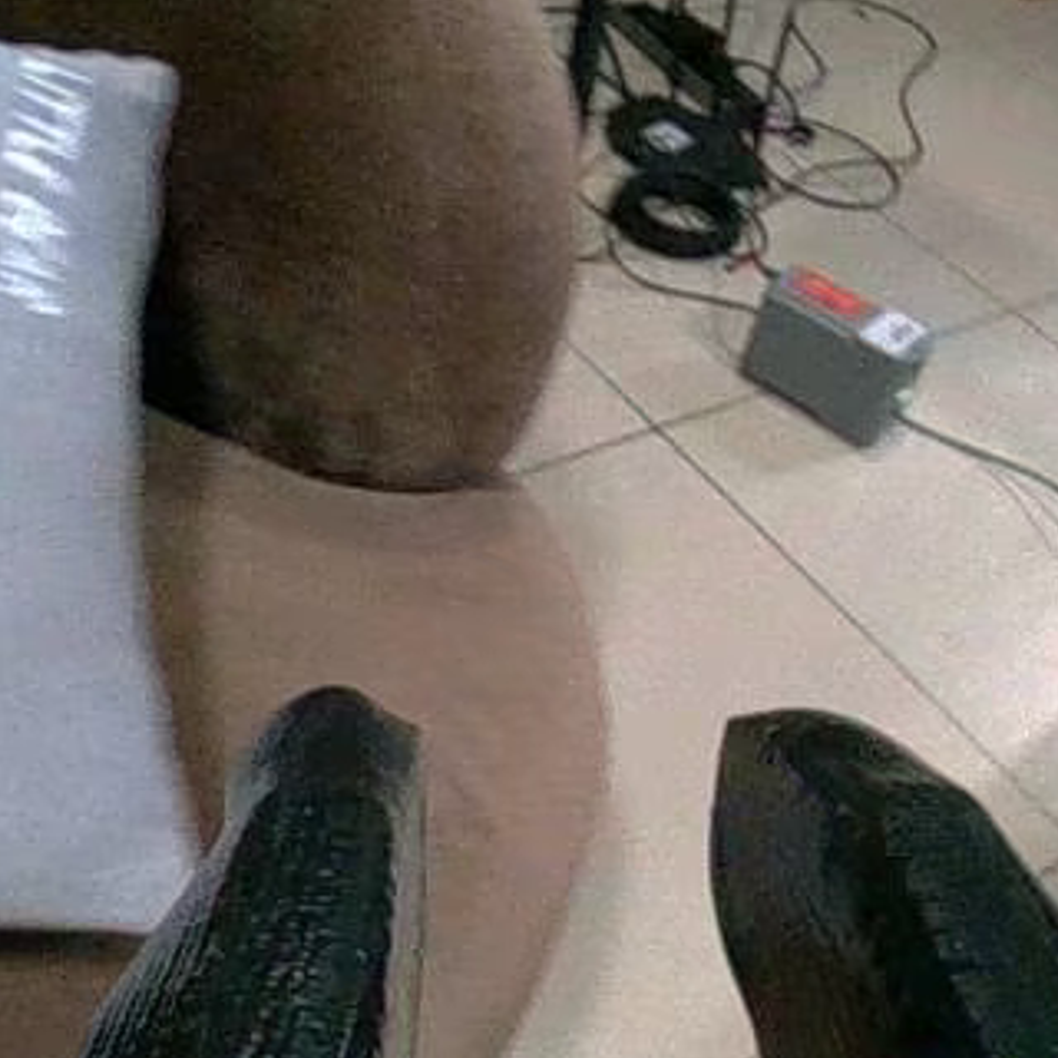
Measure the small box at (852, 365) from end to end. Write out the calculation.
True size ≈ 17.4 cm
Edge pixels: (757, 318), (905, 392)
Size in pixels = √((905 - 757)² + (392 - 318)²) = 165 px
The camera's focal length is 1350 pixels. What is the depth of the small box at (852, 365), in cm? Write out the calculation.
Distance from the camera = focal length × true size / size in pixels = 1350 × 17.4 / 165 = 142.4 cm
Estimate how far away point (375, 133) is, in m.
0.57
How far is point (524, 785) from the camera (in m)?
0.56
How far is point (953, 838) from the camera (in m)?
0.07
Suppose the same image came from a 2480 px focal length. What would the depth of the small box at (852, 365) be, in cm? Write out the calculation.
Distance from the camera = focal length × true size / size in pixels = 2480 × 17.4 / 165 = 261.5 cm
